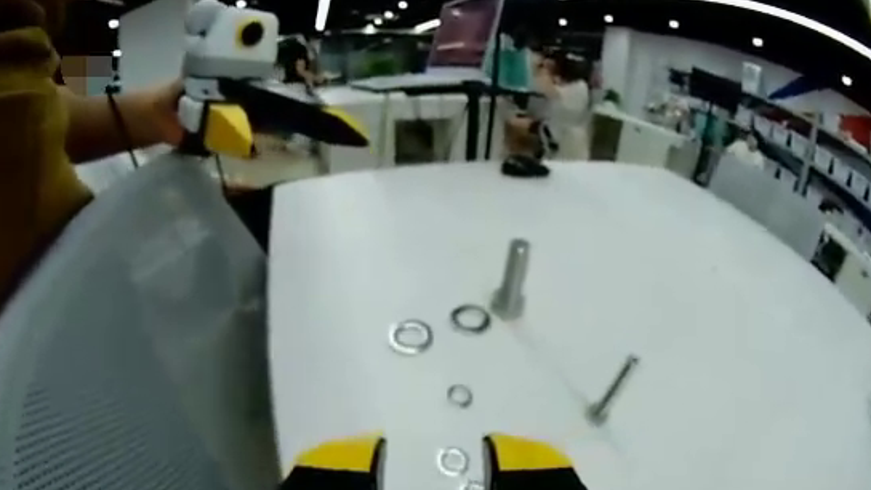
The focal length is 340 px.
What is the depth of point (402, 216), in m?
0.448
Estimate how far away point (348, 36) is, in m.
4.135
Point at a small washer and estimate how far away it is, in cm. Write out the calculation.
Position in the image: (469, 317)
Edges: (450, 319), (490, 319)
Apparent size = 490 - 450 = 40 px
True size: about 3.4 cm
Depth = focal length * true size / apparent size = 340 * 3.4 / 40 = 28.9 cm
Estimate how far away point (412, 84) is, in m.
0.585
